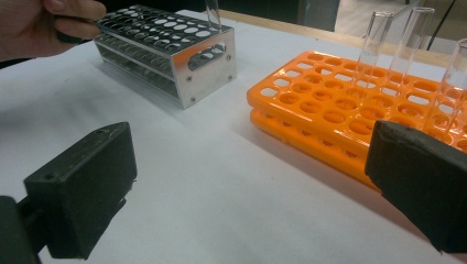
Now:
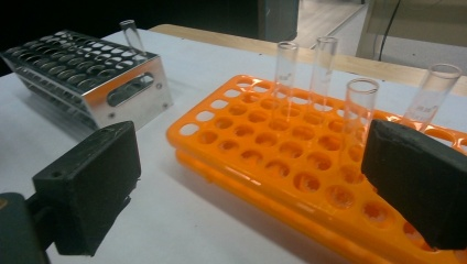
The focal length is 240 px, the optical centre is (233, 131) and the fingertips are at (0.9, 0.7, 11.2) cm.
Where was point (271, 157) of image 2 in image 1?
[352, 118]
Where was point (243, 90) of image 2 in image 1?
[315, 64]
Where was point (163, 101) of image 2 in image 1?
[229, 73]
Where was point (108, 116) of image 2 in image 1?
[186, 78]
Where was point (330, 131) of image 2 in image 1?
[410, 101]
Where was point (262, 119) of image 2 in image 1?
[338, 87]
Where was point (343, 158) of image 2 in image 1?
[427, 123]
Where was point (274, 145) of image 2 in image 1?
[354, 109]
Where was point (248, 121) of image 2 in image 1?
[325, 88]
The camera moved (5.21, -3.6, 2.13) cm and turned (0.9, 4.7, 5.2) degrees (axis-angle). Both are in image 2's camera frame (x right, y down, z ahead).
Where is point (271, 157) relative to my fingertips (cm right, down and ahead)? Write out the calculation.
Same point in image 1: (352, 118)
Lens distortion: small
Corrected for the turn = (352, 118) rotated by (-0.9, -4.7, -5.2) degrees = (327, 113)
Shift in x = 327 - 271 = 56 px
Pixels from centre = 327 - 233 = 94 px
Depth = (focal length × move right - pixels from centre × move ahead) / shift = (240 × 5.21 - 94 × 2.13) / 56 = (1250.4 - 200.22) / 56 = 1050.18 / 56 = 18.8 cm
Right of the camera = (x - centre x) × depth / focal length = (271 - 233) × 18.8 / 240 = 3.0 cm
Down from the camera = (y - centre y) × depth / focal length = (157 - 131) × 18.8 / 240 = 2.0 cm
From the fingertips = (right, down, depth) - fingertips = (3.0, 2.0, 18.8) - (0.9, 0.7, 11.2) = (2.1, 1.3, 7.6) cm
Between the fingers? no
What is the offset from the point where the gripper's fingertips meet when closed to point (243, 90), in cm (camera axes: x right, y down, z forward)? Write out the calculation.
Same point in image 1: (315, 64)
Lens distortion: small
Corrected for the turn = (315, 64) rotated by (-0.9, -4.7, -5.2) degrees = (287, 63)
Shift in x = 287 - 243 = 44 px
Pixels from centre = 287 - 233 = 54 px
Depth = (focal length × move right - pixels from centre × move ahead) / shift = (240 × 5.21 - 54 × 2.13) / 44 = (1250.4 - 115.02) / 44 = 1135.38 / 44 = 25.8 cm
Right of the camera = (x - centre x) × depth / focal length = (243 - 233) × 25.8 / 240 = 1.1 cm
Down from the camera = (y - centre y) × depth / focal length = (90 - 131) × 25.8 / 240 = -4.4 cm
From the fingertips = (right, down, depth) - fingertips = (1.1, -4.4, 25.8) - (0.9, 0.7, 11.2) = (0.2, -5.1, 14.6) cm
Between the fingers? no
